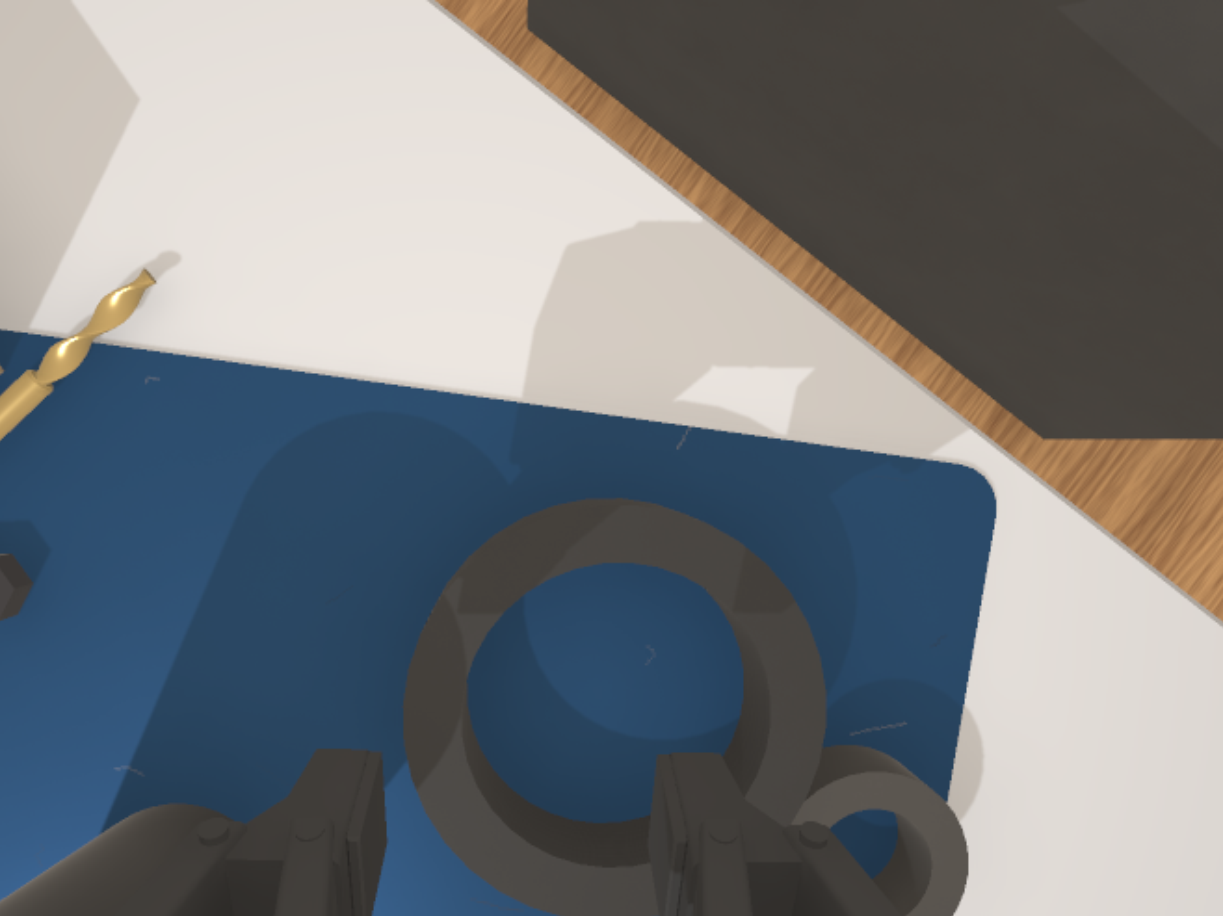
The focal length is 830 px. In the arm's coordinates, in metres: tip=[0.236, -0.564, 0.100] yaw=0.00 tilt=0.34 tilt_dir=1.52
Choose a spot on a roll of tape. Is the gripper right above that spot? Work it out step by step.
Roll of tape: pixel (541, 838)
Spot straight below the gripper: (517, 695)
Offset right in the image ≈ 0.006 m
Offset up in the image ≈ -0.032 m
Image right, in the arm's axes = (cos(yaw), sin(yaw)) = (cos(0.00), sin(0.00)) = (1.000, 0.000)
Image up, in the arm's axes = (-sin(yaw), cos(yaw)) = (0.000, 1.000)
Move = offset right × image right + offset up × image up = 0.006 × (1.000, 0.000) + (-0.032) × (0.000, 1.000) = (0.006, -0.032) m
New position = tip + move = (0.236, -0.564) + (0.006, -0.032) = (0.242, -0.596) m
Distance to move = √(0.006² + (-0.032)²) = 0.033 m
Lined up (within 0.02 m)? 0.033 ≥ 0.02, so no
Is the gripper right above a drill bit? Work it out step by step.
Drill bit: pixel (41, 379)
Spot straight below the gripper: (517, 695)
Offset right in the image ≈ -0.120 m
Offset up in the image ≈ 0.080 m
Image right, in the arm's axes = (cos(yaw), sin(yaw)) = (cos(0.00), sin(0.00)) = (1.000, 0.000)
Image up, in the arm's axes = (-sin(yaw), cos(yaw)) = (0.000, 1.000)
Move = offset right × image right + offset up × image up = -0.120 × (1.000, 0.000) + 0.080 × (0.000, 1.000) = (-0.120, 0.080) m
New position = tip + move = (0.236, -0.564) + (-0.120, 0.080) = (0.116, -0.484) m
Distance to move = √((-0.120)² + 0.080²) = 0.144 m
Lined up (within 0.02 m)? 0.144 ≥ 0.02, so no
